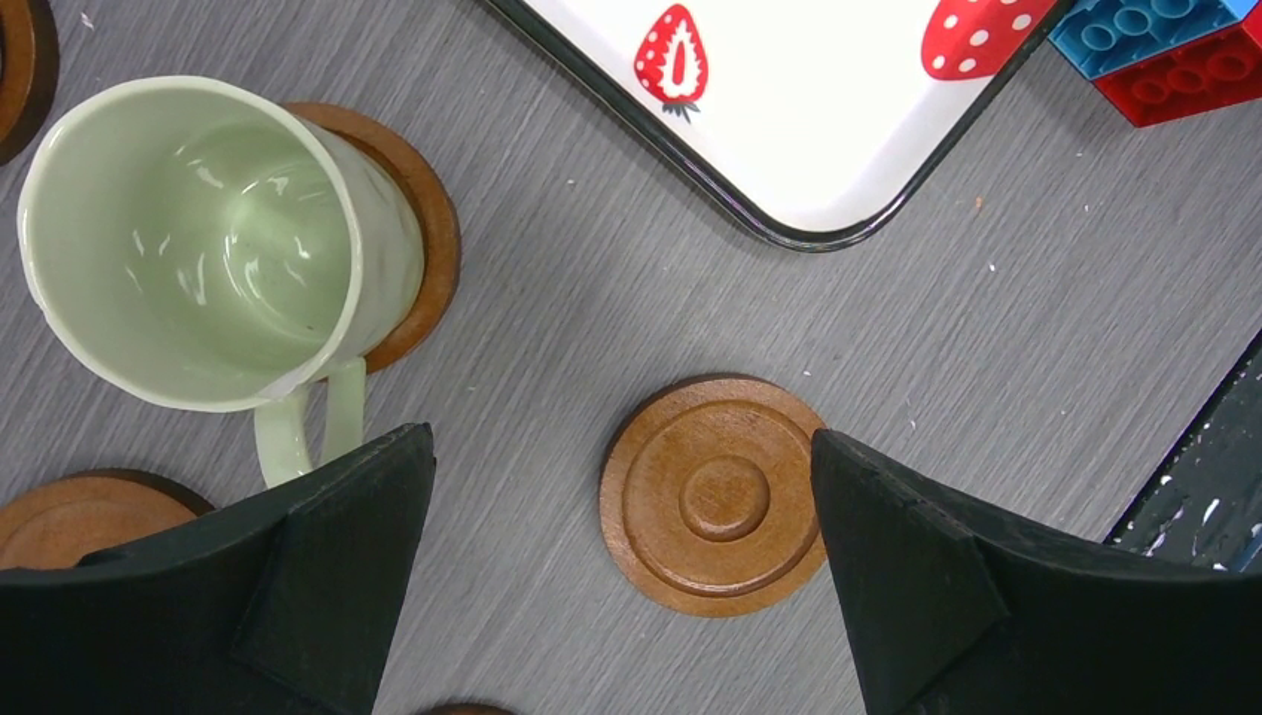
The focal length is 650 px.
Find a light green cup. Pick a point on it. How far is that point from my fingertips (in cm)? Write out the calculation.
Where the fingertips would meet: at (619, 439), depth: about 14.9 cm
Light green cup: at (220, 234), depth: about 24.4 cm
Ahead = object depth - fingertip depth = 24.4 - 14.9 = 9.5 cm
Right of the fingertips: about -15.4 cm
Down from the fingertips: about -6.6 cm
Total distance = sqrt(ahead^2 + right^2 + down^2) = sqrt(9.5^2 + (-15.4)^2 + (-6.6)^2) = 19.3 cm
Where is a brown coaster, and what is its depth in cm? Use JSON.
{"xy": [392, 149], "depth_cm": 25.0}
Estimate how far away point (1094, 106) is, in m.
0.277
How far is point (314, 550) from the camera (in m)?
0.094
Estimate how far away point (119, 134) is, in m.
0.169
